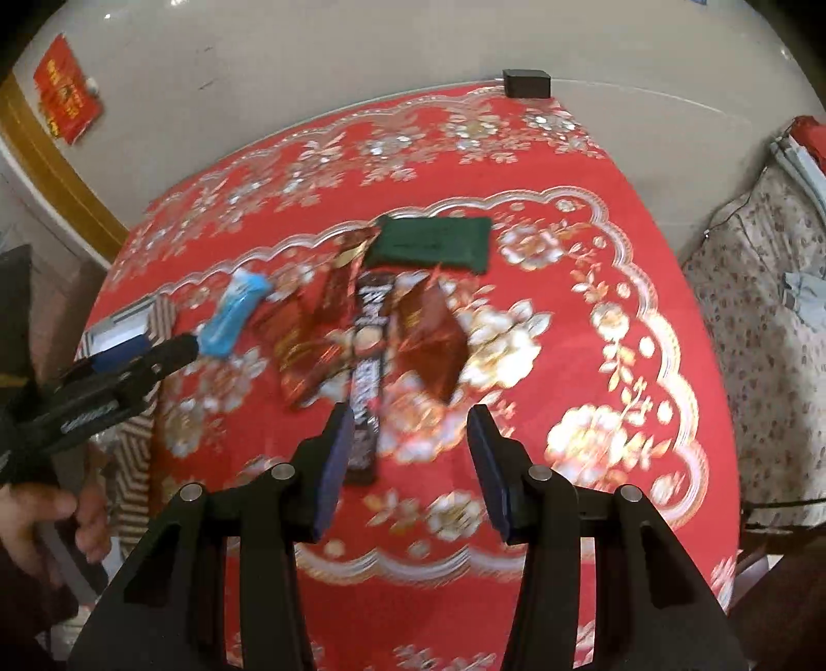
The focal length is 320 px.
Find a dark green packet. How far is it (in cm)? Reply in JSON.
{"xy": [408, 241], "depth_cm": 23.1}
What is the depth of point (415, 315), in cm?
17.8
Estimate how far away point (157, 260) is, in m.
0.351
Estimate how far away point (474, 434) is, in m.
0.104
